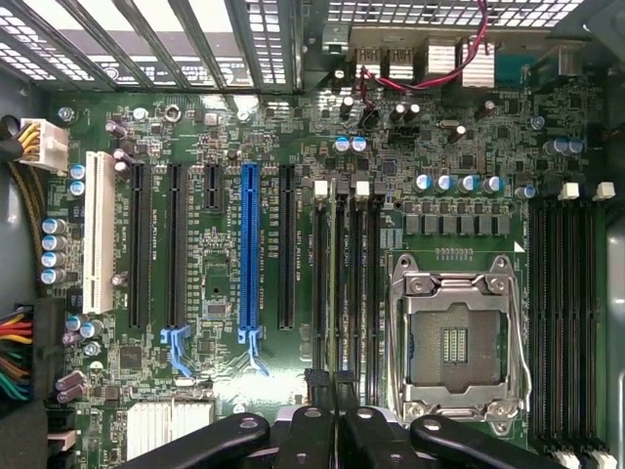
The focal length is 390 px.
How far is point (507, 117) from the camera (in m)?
0.22
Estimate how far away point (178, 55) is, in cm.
18.0
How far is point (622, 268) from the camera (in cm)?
21.8
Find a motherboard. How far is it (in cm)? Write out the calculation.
Location: (261, 243)
Edges: (48, 282), (533, 267)
Size in the image = √((533 − 48)² + (282 − 267)²) = 485 px
Actual size ≈ 27.2 cm
Distance = focal length × actual size / size in the image = 390 × 27.2 / 485 = 21.9 cm
